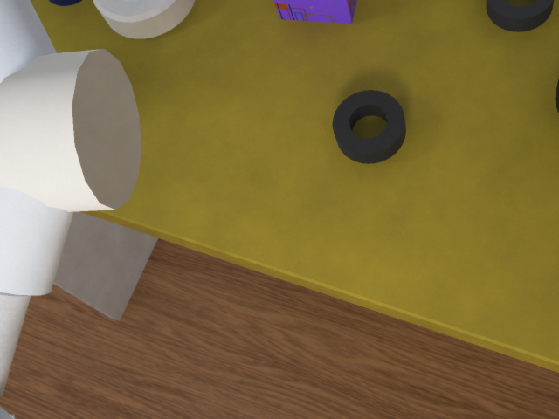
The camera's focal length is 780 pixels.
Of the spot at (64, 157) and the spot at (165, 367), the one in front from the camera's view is the spot at (64, 157).
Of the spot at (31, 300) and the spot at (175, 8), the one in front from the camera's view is the spot at (175, 8).
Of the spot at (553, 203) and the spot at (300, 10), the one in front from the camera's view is the spot at (553, 203).
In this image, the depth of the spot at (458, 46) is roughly 67.5 centimetres.
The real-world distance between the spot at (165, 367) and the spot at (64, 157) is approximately 129.0 centimetres.
